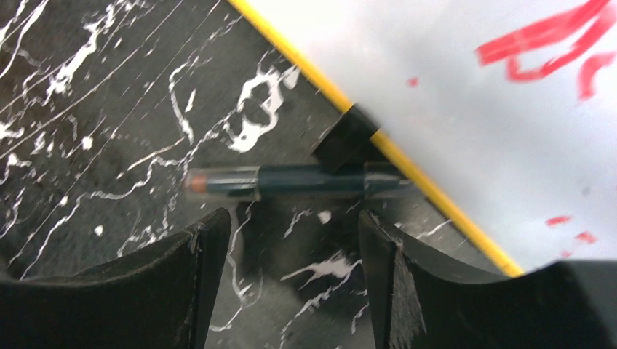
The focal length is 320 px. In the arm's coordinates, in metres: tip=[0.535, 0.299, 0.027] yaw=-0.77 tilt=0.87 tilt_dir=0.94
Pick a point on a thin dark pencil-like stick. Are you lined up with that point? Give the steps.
Thin dark pencil-like stick: at (291, 181)
Where the gripper would land if lowered straight down: (295, 212)
Gap right in the image ≈ 0.001 m
Gap up in the image ≈ 0.016 m
Image right, in the arm's axes = (cos(yaw), sin(yaw)) = (cos(-0.77), sin(-0.77)) = (0.718, -0.696)
Image up, in the arm's axes = (-sin(yaw), cos(yaw)) = (0.696, 0.718)
Move = gap right · image right + gap up · image up = 0.001 · (0.718, -0.696) + 0.016 · (0.696, 0.718) = (0.012, 0.011) m
Goal = tip + move = (0.535, 0.299) + (0.012, 0.011) = (0.547, 0.310) m
Length of the move = √(0.012² + 0.011²) = 0.016 m
Lined up (within 0.02 m)? 0.016 < 0.02, so yes
